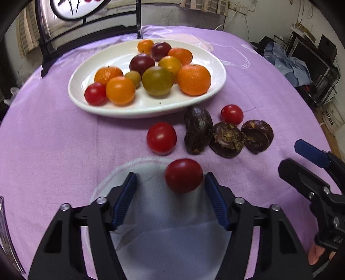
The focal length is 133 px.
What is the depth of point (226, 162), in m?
0.14
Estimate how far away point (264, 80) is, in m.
0.23
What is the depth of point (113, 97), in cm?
13.7
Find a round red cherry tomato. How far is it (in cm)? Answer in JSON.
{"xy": [183, 175], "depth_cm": 10.1}
